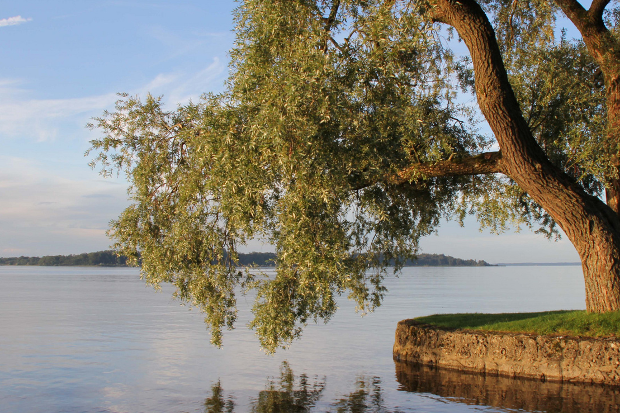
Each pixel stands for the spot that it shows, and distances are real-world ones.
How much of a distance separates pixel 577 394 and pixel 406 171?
604 cm

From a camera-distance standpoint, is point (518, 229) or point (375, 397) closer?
point (375, 397)

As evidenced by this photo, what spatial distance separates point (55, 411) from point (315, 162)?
7556 millimetres

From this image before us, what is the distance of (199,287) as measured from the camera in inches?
545

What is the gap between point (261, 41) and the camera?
11.6 metres

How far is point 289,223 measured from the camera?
34.4ft

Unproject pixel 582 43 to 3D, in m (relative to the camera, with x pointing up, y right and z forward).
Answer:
(5.09, 8.48, 19.24)

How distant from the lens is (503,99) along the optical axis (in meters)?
14.6

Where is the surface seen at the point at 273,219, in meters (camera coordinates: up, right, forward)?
(-0.26, -0.72, 12.39)

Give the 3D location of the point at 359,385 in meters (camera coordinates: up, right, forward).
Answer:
(-4.28, 1.19, 14.99)

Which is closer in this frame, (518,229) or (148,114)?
(148,114)

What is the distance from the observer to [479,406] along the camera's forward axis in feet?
40.6

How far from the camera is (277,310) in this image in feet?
41.7

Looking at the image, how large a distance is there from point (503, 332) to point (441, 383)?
2.43 m

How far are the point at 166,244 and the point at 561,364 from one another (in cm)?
948

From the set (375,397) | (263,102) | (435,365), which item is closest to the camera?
(263,102)

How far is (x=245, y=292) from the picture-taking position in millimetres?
13705

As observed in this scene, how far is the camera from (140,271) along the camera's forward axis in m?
14.8

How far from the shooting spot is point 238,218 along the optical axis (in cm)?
1096

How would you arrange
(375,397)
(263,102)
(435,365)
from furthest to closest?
(435,365) → (375,397) → (263,102)

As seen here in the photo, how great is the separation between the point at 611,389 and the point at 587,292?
287cm

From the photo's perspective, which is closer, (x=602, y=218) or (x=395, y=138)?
(x=395, y=138)

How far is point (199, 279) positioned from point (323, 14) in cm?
614
